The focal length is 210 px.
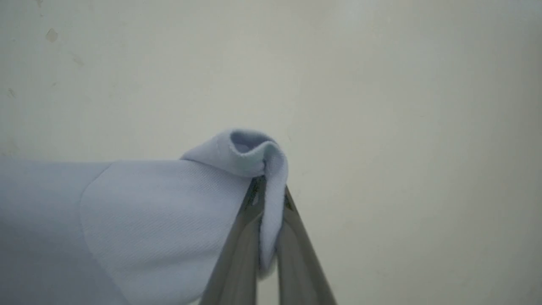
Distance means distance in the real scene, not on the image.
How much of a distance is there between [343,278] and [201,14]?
44.3cm

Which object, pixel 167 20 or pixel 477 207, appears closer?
pixel 167 20

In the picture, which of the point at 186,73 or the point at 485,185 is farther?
the point at 485,185

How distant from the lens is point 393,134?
0.300 metres

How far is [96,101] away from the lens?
0.278 metres

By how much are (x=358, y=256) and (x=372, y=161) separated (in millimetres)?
151

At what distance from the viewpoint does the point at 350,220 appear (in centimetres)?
31.0

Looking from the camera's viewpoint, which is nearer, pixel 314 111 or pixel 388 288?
pixel 314 111

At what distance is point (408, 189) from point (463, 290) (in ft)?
0.762

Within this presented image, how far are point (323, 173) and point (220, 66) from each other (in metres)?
0.208

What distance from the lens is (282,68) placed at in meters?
0.288

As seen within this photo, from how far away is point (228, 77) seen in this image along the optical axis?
0.286 metres

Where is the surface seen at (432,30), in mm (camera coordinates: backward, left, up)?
(-353, -287, 216)

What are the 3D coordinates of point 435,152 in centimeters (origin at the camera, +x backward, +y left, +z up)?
(-31.1, -25.3, 0.0)

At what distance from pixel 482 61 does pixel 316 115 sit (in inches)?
13.79

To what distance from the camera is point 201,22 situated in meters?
0.281

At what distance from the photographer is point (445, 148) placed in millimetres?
313

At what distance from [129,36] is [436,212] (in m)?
0.519

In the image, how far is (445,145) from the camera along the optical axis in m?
0.314

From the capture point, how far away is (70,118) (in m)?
0.272

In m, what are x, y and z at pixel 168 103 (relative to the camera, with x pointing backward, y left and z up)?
(-0.282, 0.138, 0.066)
